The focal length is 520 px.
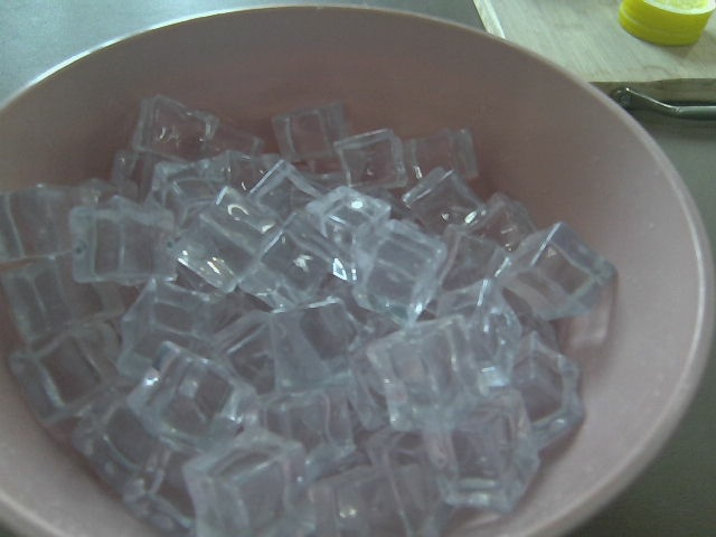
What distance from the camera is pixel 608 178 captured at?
0.185 metres

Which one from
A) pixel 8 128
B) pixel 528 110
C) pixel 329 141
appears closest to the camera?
pixel 8 128

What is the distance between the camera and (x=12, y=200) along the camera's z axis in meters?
0.160

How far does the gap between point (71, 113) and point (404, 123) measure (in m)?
0.131

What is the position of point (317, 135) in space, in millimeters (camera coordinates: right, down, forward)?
(-18, -60, 228)

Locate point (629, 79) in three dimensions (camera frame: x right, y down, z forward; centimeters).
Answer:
(17.2, -12.2, 33.1)

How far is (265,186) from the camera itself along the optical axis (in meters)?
0.203

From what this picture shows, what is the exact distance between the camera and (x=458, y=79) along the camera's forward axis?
0.215 metres

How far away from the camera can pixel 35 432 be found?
0.131m

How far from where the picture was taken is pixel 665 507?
0.184 meters

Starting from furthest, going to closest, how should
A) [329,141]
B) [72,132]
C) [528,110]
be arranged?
[329,141] > [528,110] > [72,132]

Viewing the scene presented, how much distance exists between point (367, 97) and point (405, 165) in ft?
0.113

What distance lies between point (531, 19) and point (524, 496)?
1.186 ft

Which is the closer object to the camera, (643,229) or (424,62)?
(643,229)

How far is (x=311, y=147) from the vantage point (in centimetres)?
22.8

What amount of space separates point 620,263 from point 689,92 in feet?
0.789

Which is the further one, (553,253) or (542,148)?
(542,148)

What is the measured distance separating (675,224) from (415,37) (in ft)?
0.398

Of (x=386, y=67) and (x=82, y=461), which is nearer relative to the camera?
(x=82, y=461)

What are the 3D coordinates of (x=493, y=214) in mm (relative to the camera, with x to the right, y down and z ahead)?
(54, -23, 209)

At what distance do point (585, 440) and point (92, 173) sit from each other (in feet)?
0.616

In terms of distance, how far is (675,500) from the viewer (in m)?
0.185

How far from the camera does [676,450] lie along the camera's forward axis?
19.7 centimetres
